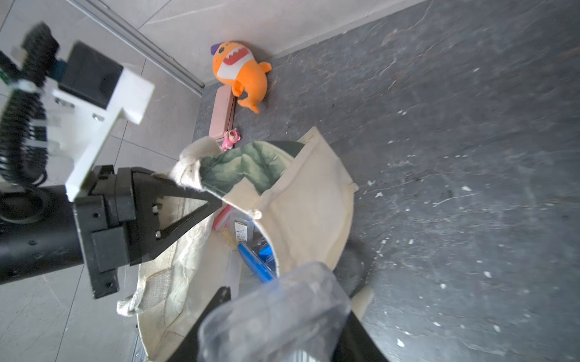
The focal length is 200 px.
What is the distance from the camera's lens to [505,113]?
0.942 feet

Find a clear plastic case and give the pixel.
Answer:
[275,312]

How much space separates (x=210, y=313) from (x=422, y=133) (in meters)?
0.390

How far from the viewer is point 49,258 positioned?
13.8 cm

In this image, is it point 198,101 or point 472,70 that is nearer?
point 472,70

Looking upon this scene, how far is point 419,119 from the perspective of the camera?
0.343 metres

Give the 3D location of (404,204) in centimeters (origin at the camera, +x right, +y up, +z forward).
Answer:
(20.1, -3.5, 32.6)

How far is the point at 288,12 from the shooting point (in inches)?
19.12

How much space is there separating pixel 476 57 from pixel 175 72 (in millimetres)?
800

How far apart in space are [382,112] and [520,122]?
176 mm

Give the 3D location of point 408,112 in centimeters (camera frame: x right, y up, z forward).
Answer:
(22.4, 11.2, 35.5)

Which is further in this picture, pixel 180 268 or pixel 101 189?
pixel 180 268

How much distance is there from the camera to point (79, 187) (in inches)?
5.06

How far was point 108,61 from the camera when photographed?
130 millimetres

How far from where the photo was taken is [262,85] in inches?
20.88

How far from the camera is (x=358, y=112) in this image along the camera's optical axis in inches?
15.94

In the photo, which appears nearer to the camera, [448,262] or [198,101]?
[448,262]

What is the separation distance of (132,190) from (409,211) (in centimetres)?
35.8
